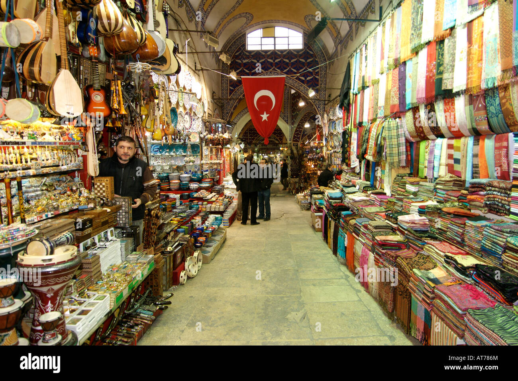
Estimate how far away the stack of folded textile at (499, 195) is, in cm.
217.0
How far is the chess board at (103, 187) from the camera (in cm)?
266.4
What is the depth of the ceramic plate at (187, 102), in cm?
659.8
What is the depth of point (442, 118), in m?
2.902
